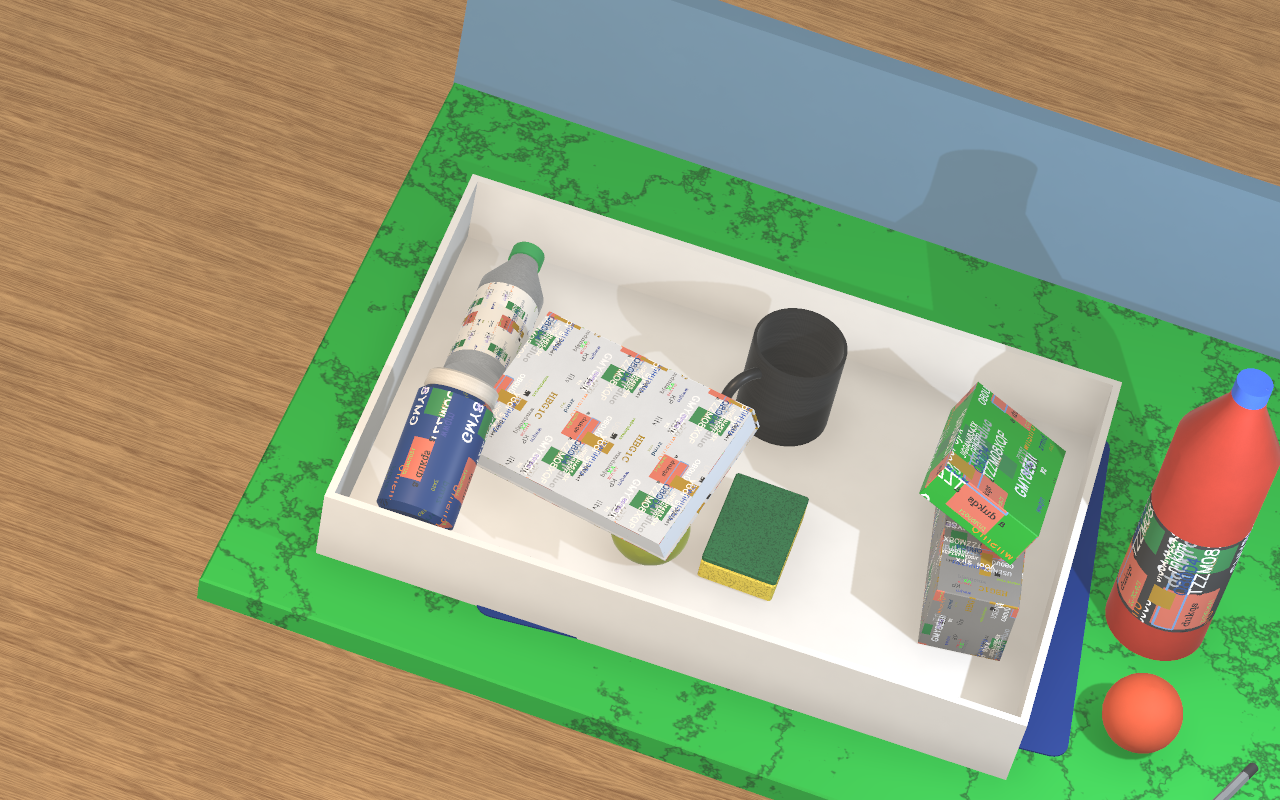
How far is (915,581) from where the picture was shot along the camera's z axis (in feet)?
10.789

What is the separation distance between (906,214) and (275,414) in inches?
37.53

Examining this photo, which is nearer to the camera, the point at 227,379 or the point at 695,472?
the point at 695,472

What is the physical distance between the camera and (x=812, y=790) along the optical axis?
313.2 cm

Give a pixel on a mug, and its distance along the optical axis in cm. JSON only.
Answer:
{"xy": [791, 375], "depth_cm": 330.0}

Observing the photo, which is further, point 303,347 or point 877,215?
point 303,347

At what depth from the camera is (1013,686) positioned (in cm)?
323.1

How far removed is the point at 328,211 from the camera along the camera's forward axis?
4489 millimetres

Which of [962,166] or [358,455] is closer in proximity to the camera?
[358,455]

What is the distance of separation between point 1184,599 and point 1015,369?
29.1 cm

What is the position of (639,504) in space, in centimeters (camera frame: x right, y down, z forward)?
(0.0, 8.6, 317.7)

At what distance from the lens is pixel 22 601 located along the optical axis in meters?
4.055

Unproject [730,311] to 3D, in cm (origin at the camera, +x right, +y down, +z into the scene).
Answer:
(8.1, -7.9, 344.3)

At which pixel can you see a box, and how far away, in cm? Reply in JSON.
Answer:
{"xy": [993, 473], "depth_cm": 320.8}

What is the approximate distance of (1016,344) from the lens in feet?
11.459

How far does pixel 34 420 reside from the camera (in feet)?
13.834

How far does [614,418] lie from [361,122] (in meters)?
1.444

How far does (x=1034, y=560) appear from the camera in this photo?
3325mm

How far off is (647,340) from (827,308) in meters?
0.162
